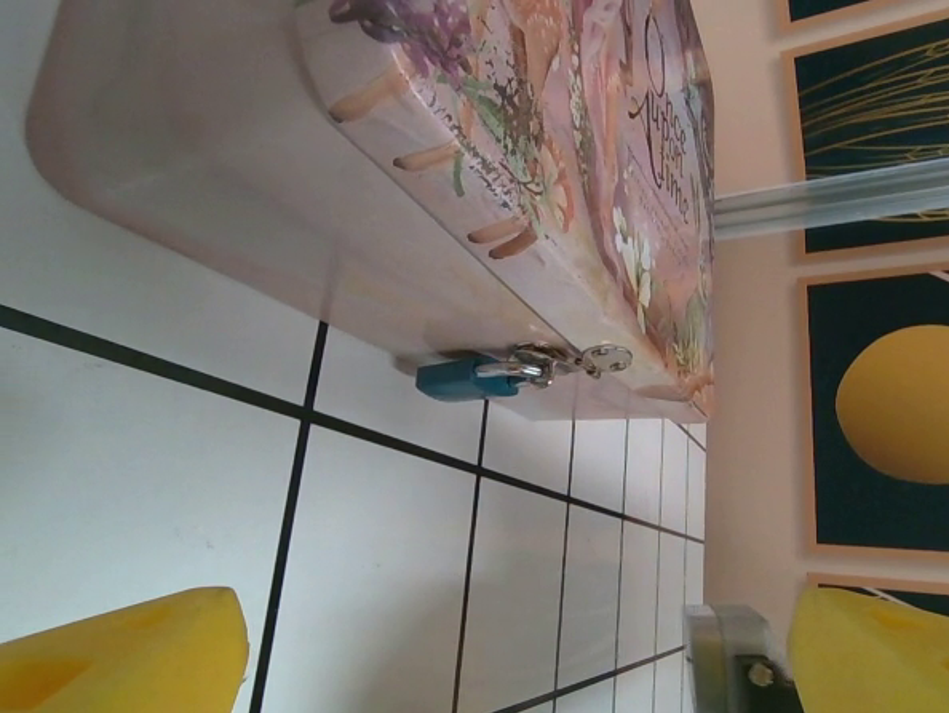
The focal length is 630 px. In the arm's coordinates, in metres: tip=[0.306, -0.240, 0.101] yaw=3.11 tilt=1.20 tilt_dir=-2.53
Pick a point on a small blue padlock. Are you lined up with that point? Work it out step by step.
Small blue padlock: pixel (481, 376)
Spot straight below the gripper: (133, 571)
Gap right in the image ~ 0.080 m
Gap up in the image ~ 0.050 m
Image right, in the arm's axes = (cos(yaw), sin(yaw)) = (cos(3.11), sin(3.11)) = (-1.000, 0.032)
Image up, in the arm's axes = (-sin(yaw), cos(yaw)) = (-0.032, -1.000)
Move = gap right * image right + gap up * image up = 0.080 * (-1.000, 0.032) + 0.050 * (-0.032, -1.000) = (-0.082, -0.047) m
New position = tip + move = (0.306, -0.240) + (-0.082, -0.047) = (0.224, -0.287) m
Distance to move = sqrt((-0.082)**2 + (-0.047)**2) = 0.095 m
Lined up (within 0.02 m)? 0.095 >= 0.02, so no
